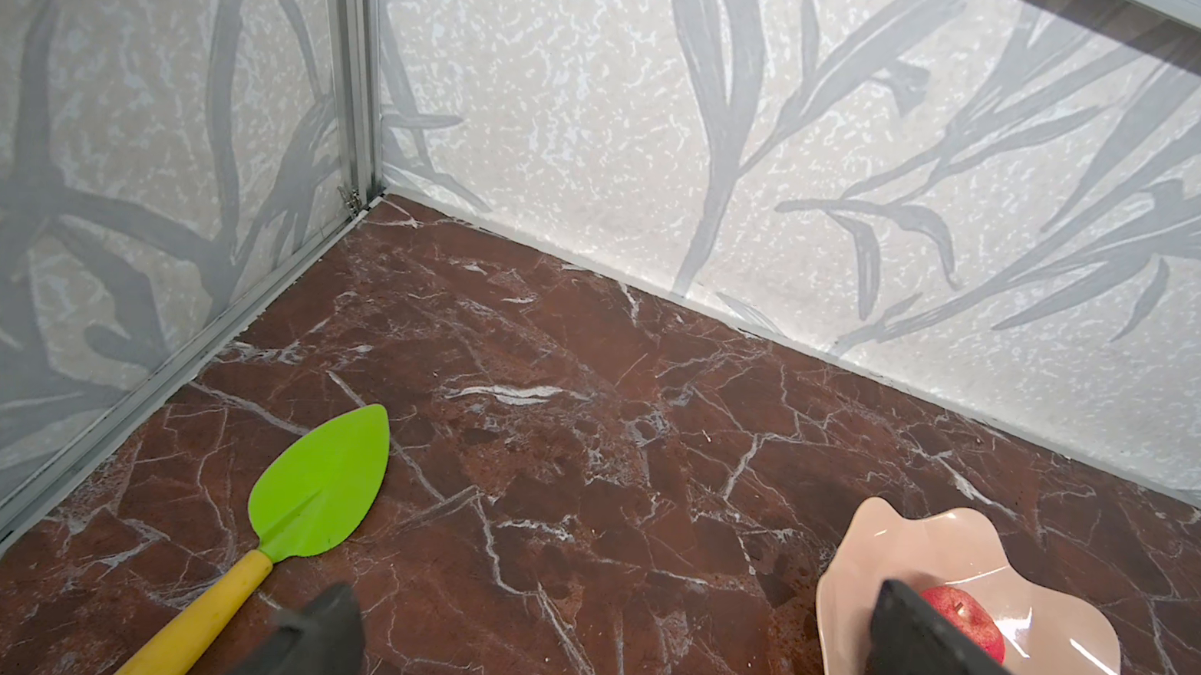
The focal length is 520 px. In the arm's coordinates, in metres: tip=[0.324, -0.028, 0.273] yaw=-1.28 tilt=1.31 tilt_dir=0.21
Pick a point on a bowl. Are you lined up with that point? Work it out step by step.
Bowl: at (948, 548)
Going straight down, the gripper lands: below the picture
Gap right in the picture ~ 0.339 m
Gap up in the picture ~ 0.146 m
Picture right, in the arm's axes = (cos(yaw), sin(yaw)) = (cos(-1.28), sin(-1.28)) = (0.287, -0.958)
Picture up, in the arm's axes = (-sin(yaw), cos(yaw)) = (0.958, 0.287)
Move = gap right * picture right + gap up * picture up = 0.339 * (0.287, -0.958) + 0.146 * (0.958, 0.287) = (0.237, -0.283) m
Goal = tip + move = (0.324, -0.028) + (0.237, -0.283) = (0.561, -0.311) m
Length of the move = sqrt(0.237**2 + (-0.283)**2) = 0.369 m
Lined up (within 0.02 m)? 0.369 >= 0.02, so no
